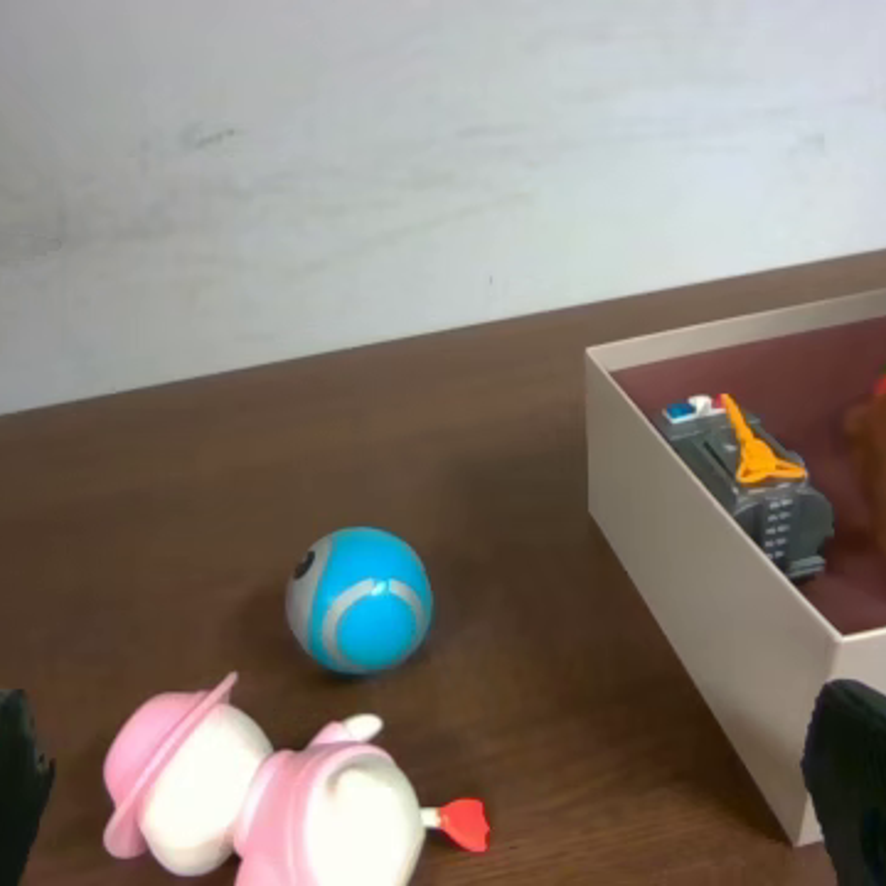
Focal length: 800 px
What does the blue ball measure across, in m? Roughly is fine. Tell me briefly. I'd say 0.06 m.
